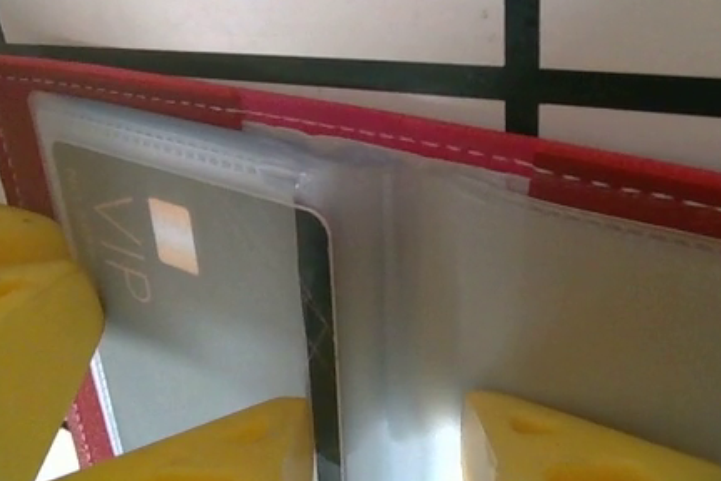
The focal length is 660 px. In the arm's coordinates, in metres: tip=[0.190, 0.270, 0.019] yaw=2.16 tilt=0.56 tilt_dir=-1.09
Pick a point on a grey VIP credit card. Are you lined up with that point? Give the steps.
Grey VIP credit card: at (197, 279)
Spot straight below the gripper: (386, 429)
Error right in the picture ≈ -0.029 m
Error up in the picture ≈ 0.018 m
Picture right, in the arm's axes = (cos(yaw), sin(yaw)) = (cos(2.16), sin(2.16)) = (-0.556, 0.831)
Picture up, in the arm's axes = (-sin(yaw), cos(yaw)) = (-0.831, -0.556)
Move = error right × picture right + error up × picture up = -0.029 × (-0.556, 0.831) + 0.018 × (-0.831, -0.556) = (0.001, -0.034) m
Goal = tip + move = (0.190, 0.270) + (0.001, -0.034) = (0.191, 0.236) m
Distance to move = √(0.001² + (-0.034)²) = 0.034 m
Lined up (within 0.02 m)? 0.034 ≥ 0.02, so no
